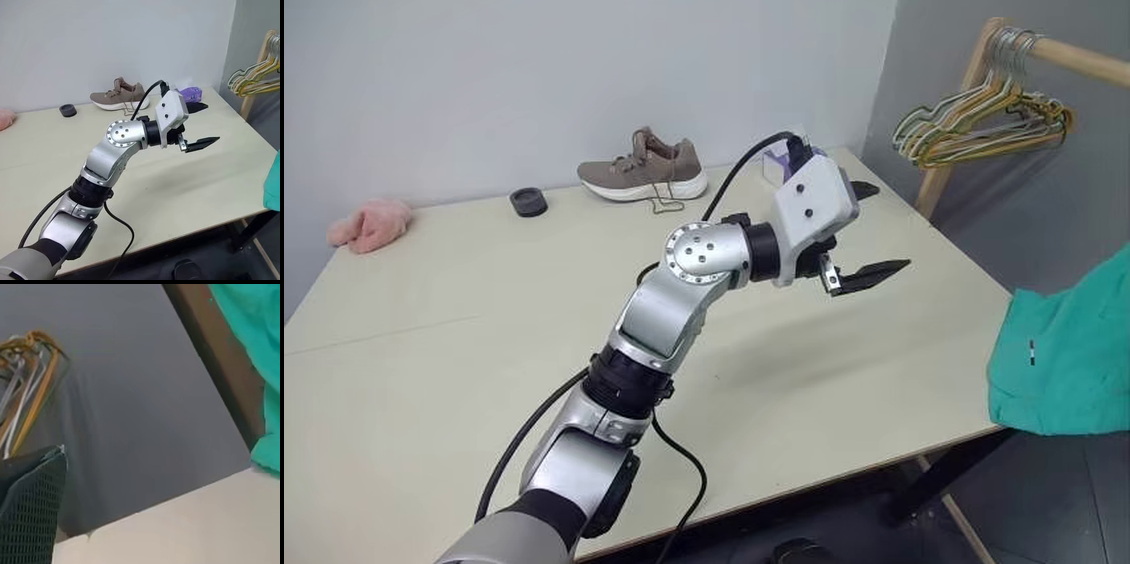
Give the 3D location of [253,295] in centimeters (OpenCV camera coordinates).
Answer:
(10.5, -11.9, 43.0)

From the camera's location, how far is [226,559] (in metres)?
0.431

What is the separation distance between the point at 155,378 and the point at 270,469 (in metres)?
0.325

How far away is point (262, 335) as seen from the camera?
44.2cm

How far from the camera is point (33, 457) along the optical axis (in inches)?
3.64

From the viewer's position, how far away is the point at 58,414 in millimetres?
759

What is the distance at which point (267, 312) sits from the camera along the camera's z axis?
0.433 metres

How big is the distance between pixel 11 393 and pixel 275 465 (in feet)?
1.123

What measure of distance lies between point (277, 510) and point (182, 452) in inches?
15.58

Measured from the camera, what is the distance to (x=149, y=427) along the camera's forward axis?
804mm

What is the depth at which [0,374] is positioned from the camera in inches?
25.07

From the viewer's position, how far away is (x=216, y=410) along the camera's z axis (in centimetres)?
82.1

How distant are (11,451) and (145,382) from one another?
0.299 metres

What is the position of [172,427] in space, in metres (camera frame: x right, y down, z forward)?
(0.056, 0.006, 0.813)

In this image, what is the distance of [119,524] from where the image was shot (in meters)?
0.582

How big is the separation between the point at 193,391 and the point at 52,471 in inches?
27.92

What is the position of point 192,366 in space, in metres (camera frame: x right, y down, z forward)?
(0.086, -0.094, 0.785)
